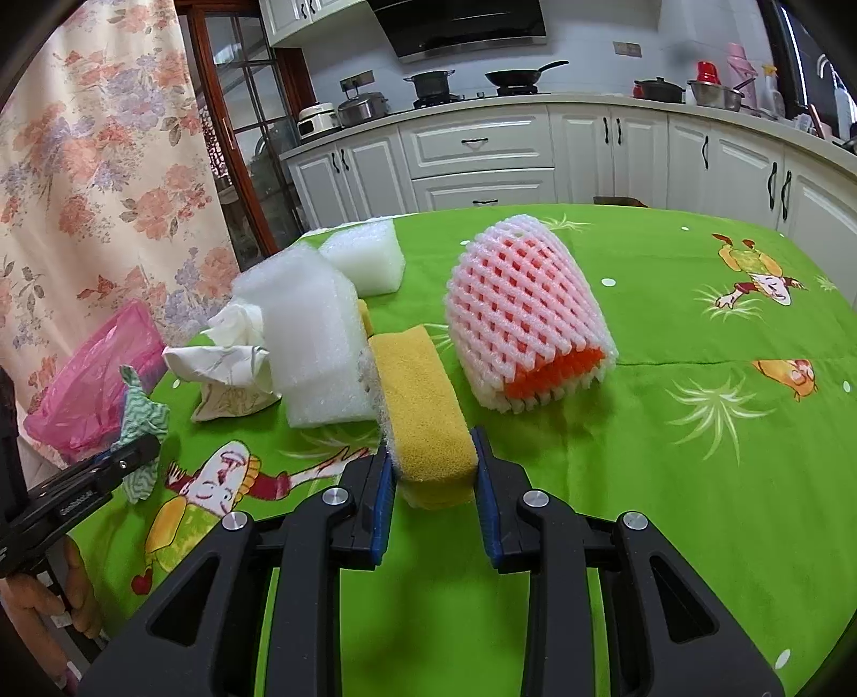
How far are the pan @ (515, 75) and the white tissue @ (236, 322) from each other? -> ~177.0 centimetres
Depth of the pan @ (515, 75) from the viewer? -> ~117.9 centimetres
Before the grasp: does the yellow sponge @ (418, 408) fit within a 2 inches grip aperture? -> yes
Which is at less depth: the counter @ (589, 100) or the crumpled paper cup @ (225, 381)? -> the crumpled paper cup
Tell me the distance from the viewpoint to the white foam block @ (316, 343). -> ~16.1 centimetres
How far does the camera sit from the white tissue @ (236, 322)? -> ~22.2 centimetres
